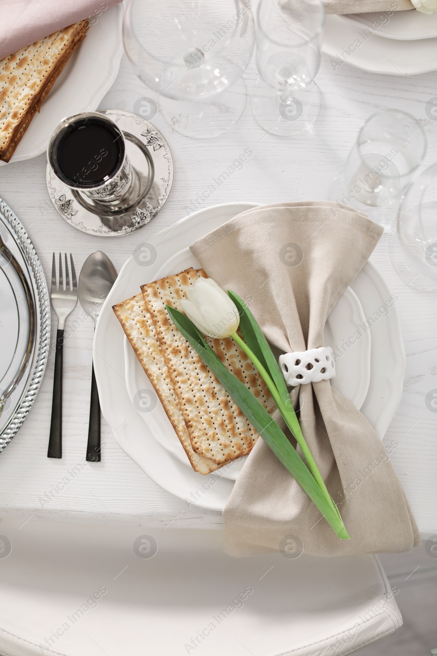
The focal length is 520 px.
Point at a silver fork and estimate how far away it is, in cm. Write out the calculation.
Position in the image: (63, 312)
Edges: (55, 457), (65, 254)
Size in the image = sqrt((65 - 55)**2 + (457 - 254)**2) = 203 px
Real size ~ 19.8 cm
Depth = focal length * real size / size in the image = 520 * 19.8 / 203 = 50.7 cm
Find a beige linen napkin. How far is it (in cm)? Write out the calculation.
Position in the image: (332, 426)
Edges: (282, 203), (332, 555)
Size in the image = sqrt((332 - 282)**2 + (555 - 203)**2) = 356 px
Real size ~ 31.3 cm
Depth = focal length * real size / size in the image = 520 * 31.3 / 356 = 45.7 cm
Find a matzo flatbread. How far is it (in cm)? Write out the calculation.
Position in the image: (198, 380)
Edges: (162, 279), (239, 456)
Size in the image = sqrt((239 - 162)**2 + (456 - 279)**2) = 193 px
Real size ~ 17.5 cm
Depth = focal length * real size / size in the image = 520 * 17.5 / 193 = 47.2 cm
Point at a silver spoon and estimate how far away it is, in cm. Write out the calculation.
Position in the image: (92, 305)
Edges: (92, 461), (96, 251)
Size in the image = sqrt((96 - 92)**2 + (461 - 251)**2) = 210 px
Real size ~ 20.7 cm
Depth = focal length * real size / size in the image = 520 * 20.7 / 210 = 51.3 cm
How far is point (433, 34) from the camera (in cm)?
48.3
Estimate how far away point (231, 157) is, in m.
0.53
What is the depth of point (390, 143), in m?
0.52
